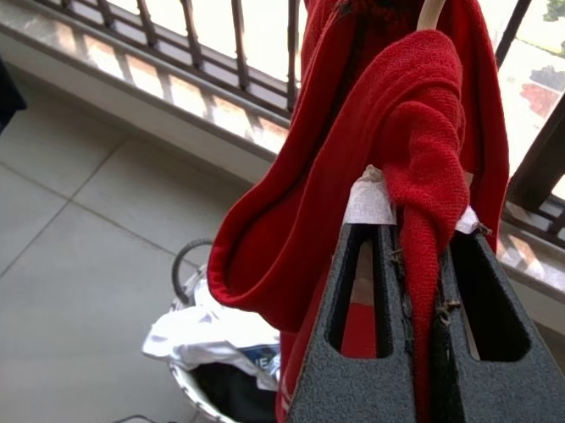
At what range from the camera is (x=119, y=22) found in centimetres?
145.0

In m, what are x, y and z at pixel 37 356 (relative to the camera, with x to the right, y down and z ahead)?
(-0.576, 0.347, 1.400)

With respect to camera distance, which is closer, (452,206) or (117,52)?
(452,206)

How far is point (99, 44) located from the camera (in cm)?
148.3

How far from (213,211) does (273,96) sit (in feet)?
1.321

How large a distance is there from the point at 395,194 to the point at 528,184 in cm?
104.3

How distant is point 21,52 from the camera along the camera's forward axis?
1.585 m

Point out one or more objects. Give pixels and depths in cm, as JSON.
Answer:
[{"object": "garment", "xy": [400, 100], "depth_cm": 12.8}]

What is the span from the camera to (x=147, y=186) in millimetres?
1615

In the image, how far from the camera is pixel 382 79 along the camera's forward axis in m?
0.132

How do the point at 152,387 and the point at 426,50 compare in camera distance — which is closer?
the point at 426,50

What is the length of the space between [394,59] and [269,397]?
39.30 inches

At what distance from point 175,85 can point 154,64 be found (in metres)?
0.082

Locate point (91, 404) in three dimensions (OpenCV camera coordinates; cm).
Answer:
(-43.3, 44.6, 133.4)

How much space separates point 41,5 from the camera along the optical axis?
5.005 feet

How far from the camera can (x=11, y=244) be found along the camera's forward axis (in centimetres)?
155.0

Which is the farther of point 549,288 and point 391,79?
point 549,288

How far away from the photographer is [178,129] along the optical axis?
1482 mm
